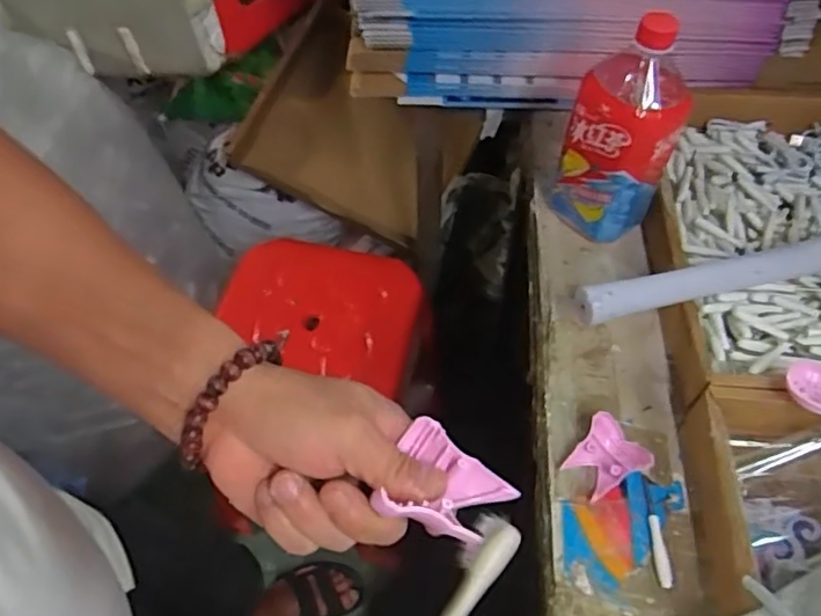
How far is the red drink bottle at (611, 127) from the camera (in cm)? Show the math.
Endpoints: (673, 15), (577, 233)
True size: about 22.1 cm
Apparent size = sqrt((673 - 577)^2 + (233 - 15)^2) = 238 px
Focal length: about 650 px
Distance = focal length * true size / apparent size = 650 * 22.1 / 238 = 60.4 cm
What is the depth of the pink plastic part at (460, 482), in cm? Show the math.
Endpoints: (419, 416), (516, 500)
True size: about 5.9 cm
Apparent size = sqrt((516 - 419)^2 + (500 - 416)^2) = 128 px
Distance = focal length * true size / apparent size = 650 * 5.9 / 128 = 30.0 cm
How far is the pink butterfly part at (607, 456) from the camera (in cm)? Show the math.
Endpoints: (591, 418), (648, 474)
True size: about 6.4 cm
Apparent size = sqrt((648 - 591)^2 + (474 - 418)^2) = 80 px
Distance = focal length * true size / apparent size = 650 * 6.4 / 80 = 52.0 cm
